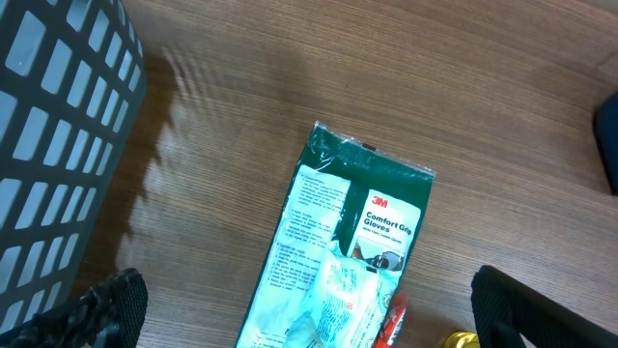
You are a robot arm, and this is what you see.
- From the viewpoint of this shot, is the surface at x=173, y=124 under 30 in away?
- Yes
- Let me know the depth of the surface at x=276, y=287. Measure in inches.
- It's roughly 11.1 in from the lens.
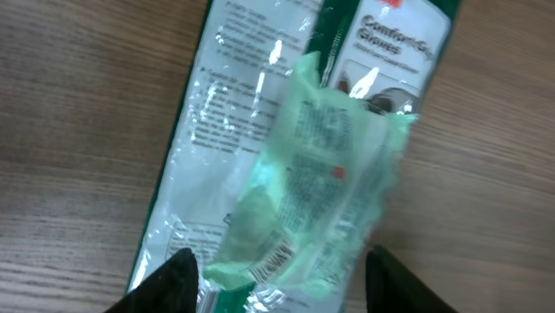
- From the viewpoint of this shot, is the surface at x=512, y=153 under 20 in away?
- Yes
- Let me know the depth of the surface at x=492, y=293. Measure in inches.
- It's roughly 9.7 in from the lens.
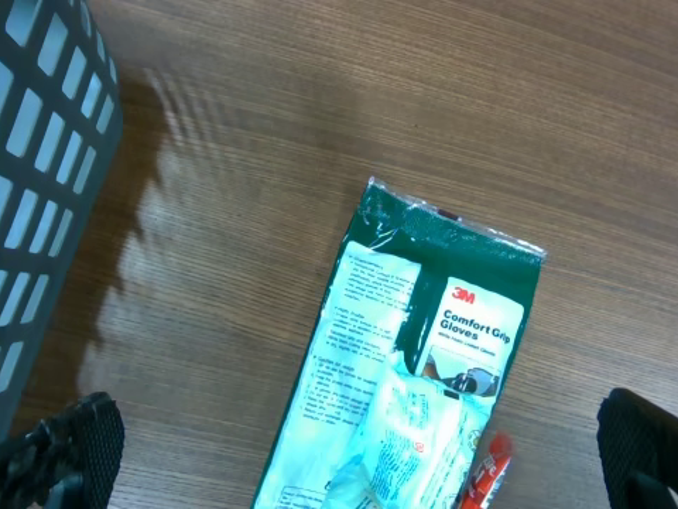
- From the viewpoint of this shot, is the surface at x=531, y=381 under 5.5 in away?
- No
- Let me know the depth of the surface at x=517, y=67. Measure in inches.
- It's roughly 13.5 in from the lens.
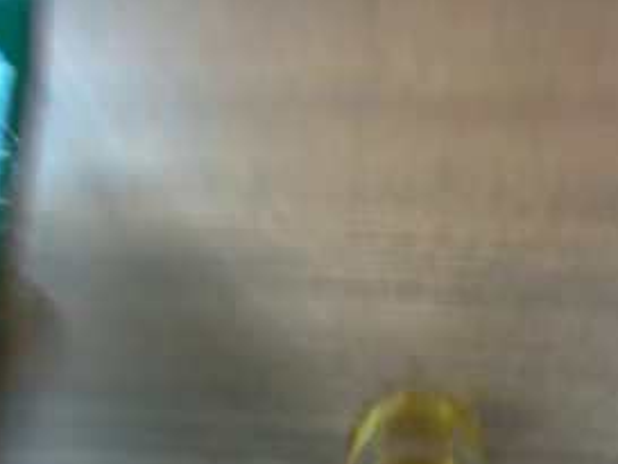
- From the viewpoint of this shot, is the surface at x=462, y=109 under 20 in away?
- Yes
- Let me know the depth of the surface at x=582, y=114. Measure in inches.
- It's roughly 10.4 in from the lens.
